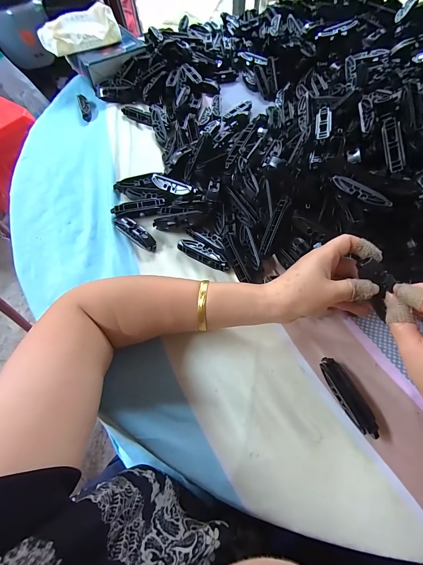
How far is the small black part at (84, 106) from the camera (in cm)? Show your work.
Edges: (80, 94), (88, 122)
True size ≈ 5.9 cm
Size in pixels = √((88 − 80)² + (122 − 94)²) = 29 px
Focal length ≈ 270 px
Depth = focal length × true size / size in pixels = 270 × 5.9 / 29 = 54.9 cm
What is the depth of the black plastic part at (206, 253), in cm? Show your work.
Edges: (178, 242), (230, 268)
True size ≈ 7.9 cm
Size in pixels = √((230 − 178)² + (268 − 242)²) = 58 px
Depth = focal length × true size / size in pixels = 270 × 7.9 / 58 = 36.8 cm
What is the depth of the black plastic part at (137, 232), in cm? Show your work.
Edges: (115, 218), (155, 250)
True size ≈ 7.4 cm
Size in pixels = √((155 − 115)² + (250 − 218)²) = 51 px
Depth = focal length × true size / size in pixels = 270 × 7.4 / 51 = 39.2 cm
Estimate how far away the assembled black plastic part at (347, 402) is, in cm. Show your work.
Edges: (323, 357), (377, 439)
True size ≈ 10.3 cm
Size in pixels = √((377 − 323)² + (439 − 357)²) = 98 px
Depth = focal length × true size / size in pixels = 270 × 10.3 / 98 = 28.4 cm
